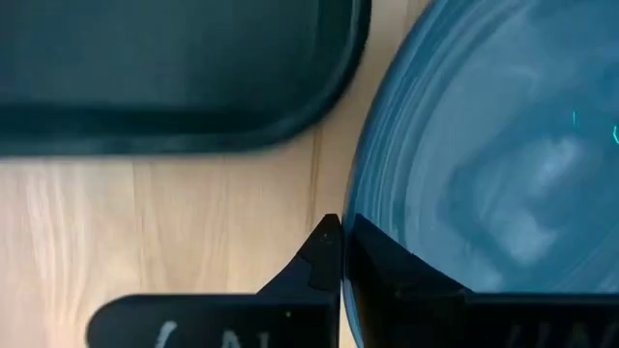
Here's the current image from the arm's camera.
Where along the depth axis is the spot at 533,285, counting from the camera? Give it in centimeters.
15.8

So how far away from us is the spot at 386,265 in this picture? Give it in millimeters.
70

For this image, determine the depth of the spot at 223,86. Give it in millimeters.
159

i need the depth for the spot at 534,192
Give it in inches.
5.6

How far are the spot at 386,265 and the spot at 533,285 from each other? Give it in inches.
5.3

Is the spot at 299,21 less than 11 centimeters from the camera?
No

